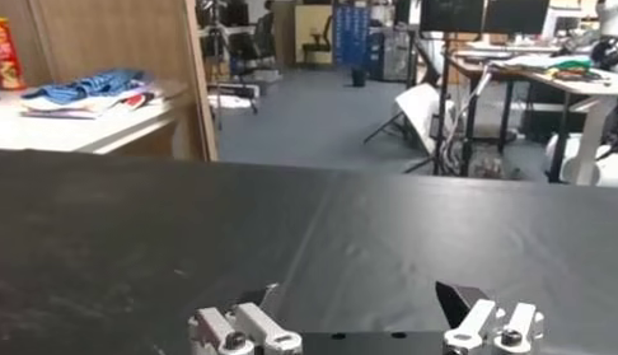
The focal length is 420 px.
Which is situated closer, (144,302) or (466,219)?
(144,302)

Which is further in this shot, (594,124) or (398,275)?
(594,124)

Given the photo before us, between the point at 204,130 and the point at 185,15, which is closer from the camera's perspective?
the point at 185,15

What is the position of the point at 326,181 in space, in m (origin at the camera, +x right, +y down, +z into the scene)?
(0.026, 0.006, 0.612)

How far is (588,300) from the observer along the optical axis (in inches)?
13.81

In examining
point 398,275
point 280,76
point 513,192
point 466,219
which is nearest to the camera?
point 398,275

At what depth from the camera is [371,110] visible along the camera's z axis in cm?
439.2

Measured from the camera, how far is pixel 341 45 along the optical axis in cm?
684.9

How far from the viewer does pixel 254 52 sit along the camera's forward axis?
6.009m

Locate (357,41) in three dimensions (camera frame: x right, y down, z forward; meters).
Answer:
(0.801, -2.189, 6.804)

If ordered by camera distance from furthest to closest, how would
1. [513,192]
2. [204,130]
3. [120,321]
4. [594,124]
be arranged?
1. [594,124]
2. [204,130]
3. [513,192]
4. [120,321]

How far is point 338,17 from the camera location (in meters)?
6.683

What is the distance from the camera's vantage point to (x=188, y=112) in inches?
51.26

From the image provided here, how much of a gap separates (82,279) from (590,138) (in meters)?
1.640

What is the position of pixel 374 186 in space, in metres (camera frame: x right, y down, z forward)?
(0.094, 0.013, 0.593)

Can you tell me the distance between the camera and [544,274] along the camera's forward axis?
1.276 feet

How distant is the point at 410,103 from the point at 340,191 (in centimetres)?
268.0

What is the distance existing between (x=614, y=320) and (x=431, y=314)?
0.505 feet

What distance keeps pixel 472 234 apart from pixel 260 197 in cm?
27.5

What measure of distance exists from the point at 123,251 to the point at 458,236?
36.5 cm

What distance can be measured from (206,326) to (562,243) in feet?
1.367

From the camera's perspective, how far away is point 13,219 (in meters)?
0.529

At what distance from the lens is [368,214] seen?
516mm
